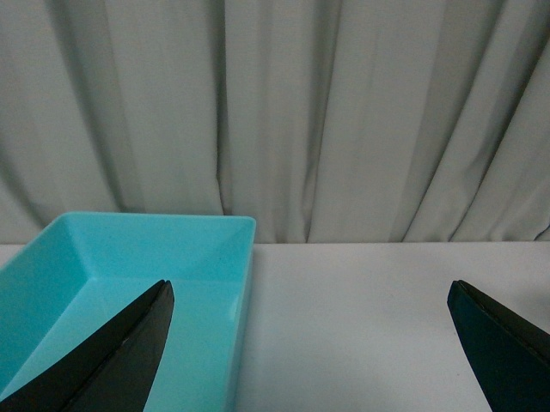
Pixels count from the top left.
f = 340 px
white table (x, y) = (361, 300)
